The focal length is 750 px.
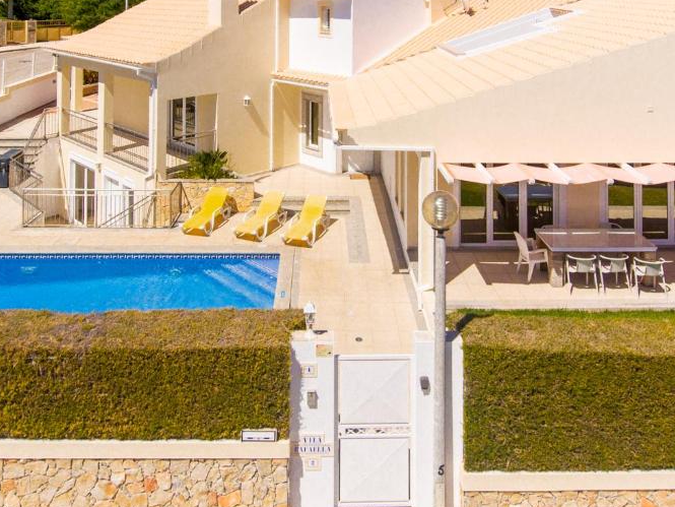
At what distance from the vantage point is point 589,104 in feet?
57.2

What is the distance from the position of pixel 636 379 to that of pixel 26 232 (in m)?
18.7

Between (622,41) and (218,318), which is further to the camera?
(622,41)

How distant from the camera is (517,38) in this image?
2207 cm

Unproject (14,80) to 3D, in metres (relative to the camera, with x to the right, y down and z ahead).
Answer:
(-16.85, -9.01, 39.02)

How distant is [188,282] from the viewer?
20.1 meters

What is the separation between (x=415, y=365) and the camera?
11435mm

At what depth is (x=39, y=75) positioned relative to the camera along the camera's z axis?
3961 centimetres

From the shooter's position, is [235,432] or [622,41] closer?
[235,432]

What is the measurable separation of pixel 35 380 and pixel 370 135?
9.03 meters

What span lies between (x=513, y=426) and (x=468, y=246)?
997cm

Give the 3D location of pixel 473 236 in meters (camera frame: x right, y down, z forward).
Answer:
(3.79, -0.48, 20.76)

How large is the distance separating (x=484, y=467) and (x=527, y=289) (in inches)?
282

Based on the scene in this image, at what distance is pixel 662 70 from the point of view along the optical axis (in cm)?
1733

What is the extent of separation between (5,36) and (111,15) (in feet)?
25.8

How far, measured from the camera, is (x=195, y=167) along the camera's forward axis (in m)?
26.4

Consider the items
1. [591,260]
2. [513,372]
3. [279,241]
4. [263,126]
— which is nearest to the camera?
[513,372]

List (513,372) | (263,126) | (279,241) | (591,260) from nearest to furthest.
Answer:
(513,372) → (591,260) → (279,241) → (263,126)

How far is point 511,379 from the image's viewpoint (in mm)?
11099

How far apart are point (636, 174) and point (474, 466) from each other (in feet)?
28.9

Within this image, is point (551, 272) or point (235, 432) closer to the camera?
point (235, 432)

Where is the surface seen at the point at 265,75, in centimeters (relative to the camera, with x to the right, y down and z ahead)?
(-290, -715, 3001)

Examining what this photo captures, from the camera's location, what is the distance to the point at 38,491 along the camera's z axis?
11.5 metres
